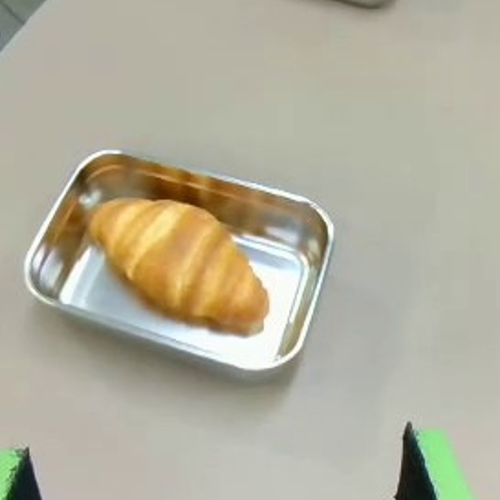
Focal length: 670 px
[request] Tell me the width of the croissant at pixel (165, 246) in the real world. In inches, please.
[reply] 2.7 in
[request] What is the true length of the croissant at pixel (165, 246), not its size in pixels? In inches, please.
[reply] 5.1 in
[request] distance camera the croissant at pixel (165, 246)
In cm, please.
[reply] 43.5 cm
